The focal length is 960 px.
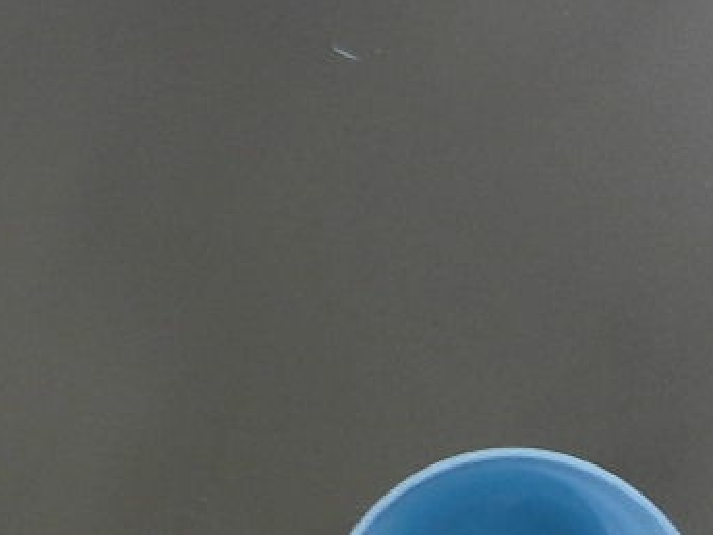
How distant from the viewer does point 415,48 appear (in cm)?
29.0

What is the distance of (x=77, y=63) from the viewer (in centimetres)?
29.9

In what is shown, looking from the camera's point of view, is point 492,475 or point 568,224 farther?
point 568,224

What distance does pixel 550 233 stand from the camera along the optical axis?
276 millimetres

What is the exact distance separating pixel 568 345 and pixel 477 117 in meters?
0.073

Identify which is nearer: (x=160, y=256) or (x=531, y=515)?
(x=531, y=515)

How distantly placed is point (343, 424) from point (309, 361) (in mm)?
20

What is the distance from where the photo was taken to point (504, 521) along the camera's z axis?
0.845ft

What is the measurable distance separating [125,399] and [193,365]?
2.1 centimetres

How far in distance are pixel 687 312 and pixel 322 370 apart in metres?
0.105

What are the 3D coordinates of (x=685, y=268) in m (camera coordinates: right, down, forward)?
(0.095, 0.000, 0.271)

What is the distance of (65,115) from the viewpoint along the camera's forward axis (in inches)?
11.68

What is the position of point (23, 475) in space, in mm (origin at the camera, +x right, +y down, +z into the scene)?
(-92, 58, 278)

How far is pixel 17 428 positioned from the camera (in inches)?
11.03

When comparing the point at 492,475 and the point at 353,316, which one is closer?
the point at 492,475

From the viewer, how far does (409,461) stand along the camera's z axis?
268 millimetres

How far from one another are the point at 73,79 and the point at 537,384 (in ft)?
0.549

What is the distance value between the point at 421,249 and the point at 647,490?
92mm

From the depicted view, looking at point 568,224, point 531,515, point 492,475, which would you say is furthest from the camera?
point 568,224

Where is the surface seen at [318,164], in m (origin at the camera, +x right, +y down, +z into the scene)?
(-0.011, -0.031, 0.287)

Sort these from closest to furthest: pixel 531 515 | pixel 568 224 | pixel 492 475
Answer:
pixel 492 475, pixel 531 515, pixel 568 224

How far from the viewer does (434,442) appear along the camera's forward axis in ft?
0.882

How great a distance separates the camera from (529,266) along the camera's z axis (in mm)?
275
